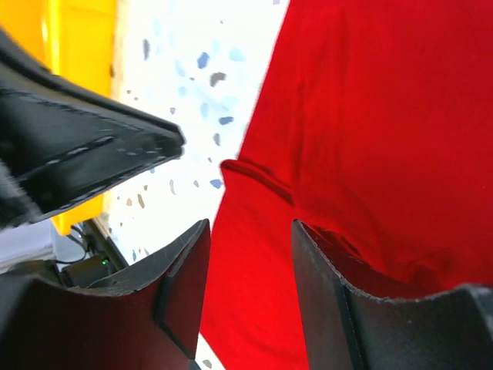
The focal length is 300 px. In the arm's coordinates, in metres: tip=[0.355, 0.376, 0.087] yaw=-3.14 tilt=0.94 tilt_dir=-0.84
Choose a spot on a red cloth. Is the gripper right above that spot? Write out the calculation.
Red cloth: at (367, 146)
Spot straight below the gripper: (314, 202)
Gap right in the image ≈ 0.032 m
Gap up in the image ≈ 0.037 m
Image right, in the arm's axes = (cos(yaw), sin(yaw)) = (cos(-3.14), sin(-3.14)) = (-1.000, -0.002)
Image up, in the arm's axes = (-sin(yaw), cos(yaw)) = (0.002, -1.000)
Move = gap right × image right + gap up × image up = 0.032 × (-1.000, -0.002) + 0.037 × (0.002, -1.000) = (-0.032, -0.037) m
Target = tip + move = (0.355, 0.376) + (-0.032, -0.037) = (0.323, 0.339) m
Distance to move = √((-0.032)² + (-0.037)²) = 0.049 m
Lined up (within 0.02 m)? 0.049 ≥ 0.02, so no
